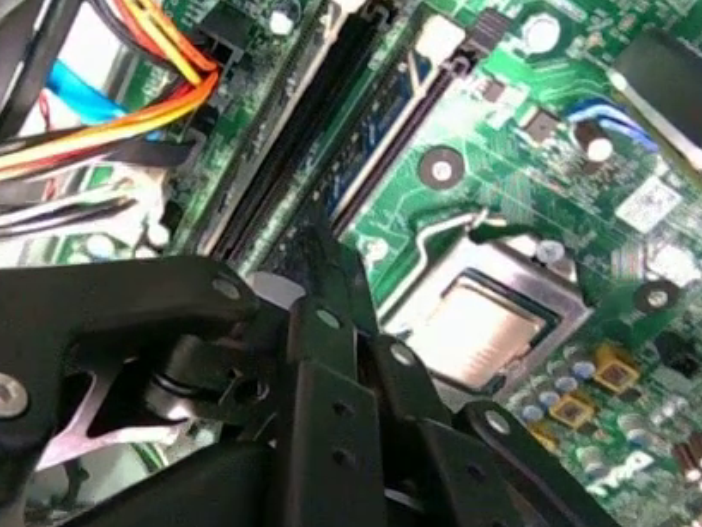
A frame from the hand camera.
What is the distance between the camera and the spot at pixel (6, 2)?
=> 9.7 centimeters
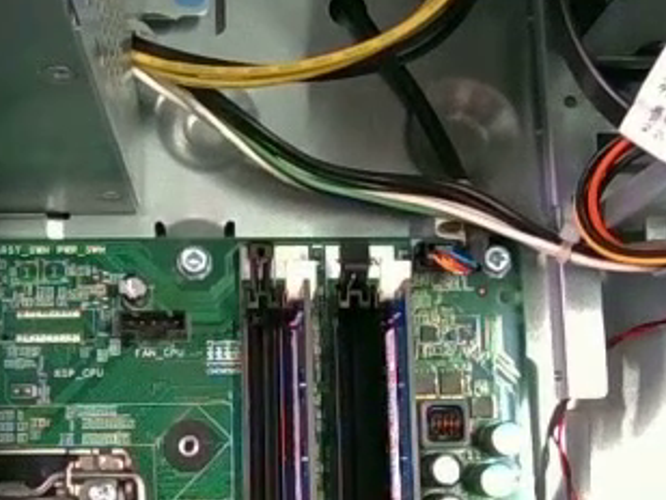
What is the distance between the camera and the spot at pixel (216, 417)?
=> 19.5 centimeters
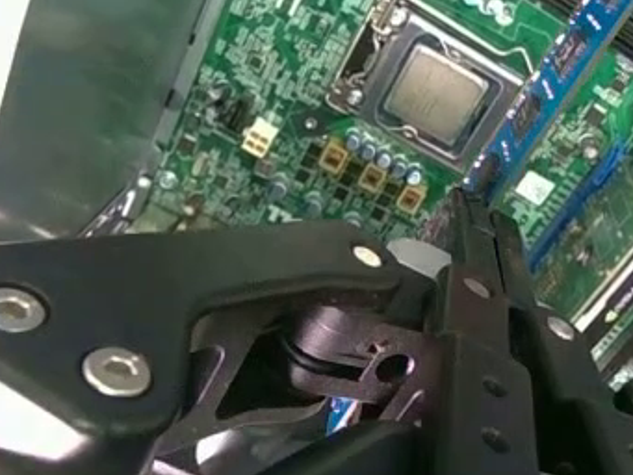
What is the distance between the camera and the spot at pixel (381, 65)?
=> 29.2 centimeters
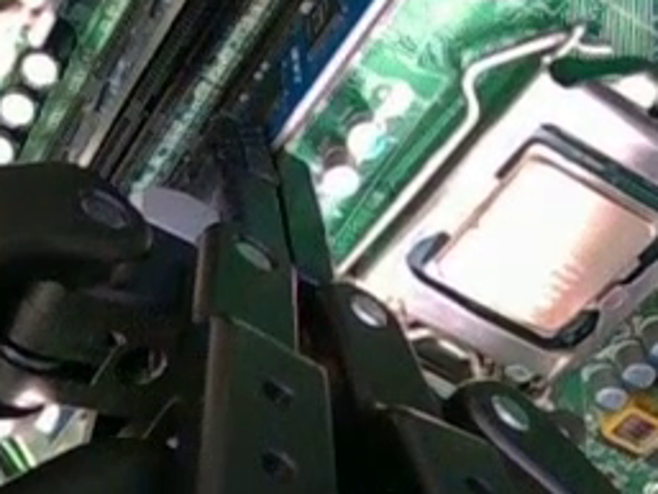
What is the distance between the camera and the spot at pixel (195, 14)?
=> 16.2 centimeters
